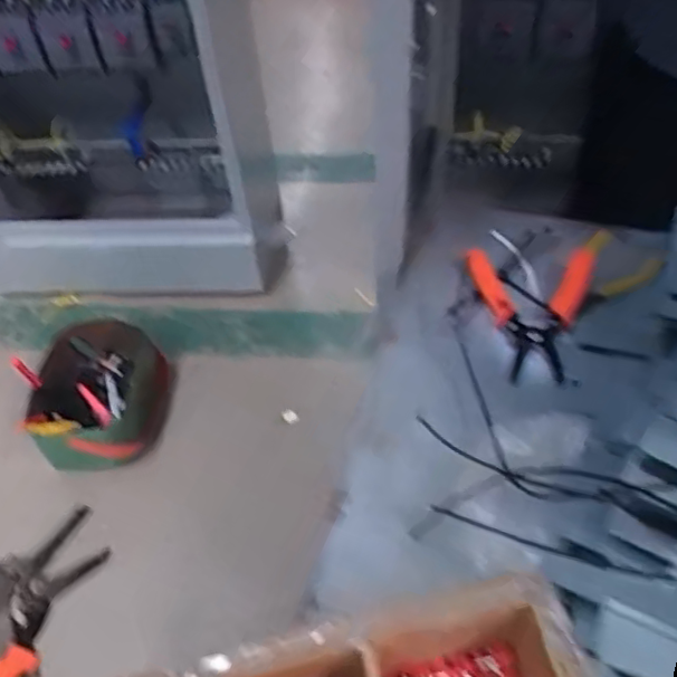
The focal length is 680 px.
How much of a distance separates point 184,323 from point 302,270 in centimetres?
37.7

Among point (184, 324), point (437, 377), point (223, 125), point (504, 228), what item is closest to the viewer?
point (437, 377)

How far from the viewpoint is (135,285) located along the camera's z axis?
65.68 inches

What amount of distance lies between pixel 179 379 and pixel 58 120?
0.669 metres

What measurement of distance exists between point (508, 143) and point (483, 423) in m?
1.164

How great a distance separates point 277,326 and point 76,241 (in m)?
0.531

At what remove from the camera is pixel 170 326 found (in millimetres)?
1616

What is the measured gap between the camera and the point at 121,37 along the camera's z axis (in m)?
1.301

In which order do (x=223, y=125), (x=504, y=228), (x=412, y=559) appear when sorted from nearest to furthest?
(x=412, y=559), (x=504, y=228), (x=223, y=125)

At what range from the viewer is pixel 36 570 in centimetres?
34.8

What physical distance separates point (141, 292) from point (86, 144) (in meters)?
0.365

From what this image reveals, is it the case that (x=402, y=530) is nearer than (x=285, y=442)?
Yes

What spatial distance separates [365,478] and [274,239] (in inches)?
56.56

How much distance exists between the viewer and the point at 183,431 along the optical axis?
146.9 cm

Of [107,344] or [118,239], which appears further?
[118,239]

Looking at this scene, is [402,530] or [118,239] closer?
[402,530]

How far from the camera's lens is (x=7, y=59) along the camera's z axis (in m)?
1.343

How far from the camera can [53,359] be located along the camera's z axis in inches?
58.54

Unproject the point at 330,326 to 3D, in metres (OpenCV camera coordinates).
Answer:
(-0.019, -0.027, 1.544)

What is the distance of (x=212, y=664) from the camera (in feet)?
1.073

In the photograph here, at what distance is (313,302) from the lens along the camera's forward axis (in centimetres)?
182.7

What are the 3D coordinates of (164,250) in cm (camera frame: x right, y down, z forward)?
(-42.1, -21.3, 165.0)

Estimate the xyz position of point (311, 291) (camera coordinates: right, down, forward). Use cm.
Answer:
(-7.4, -12.8, 183.4)
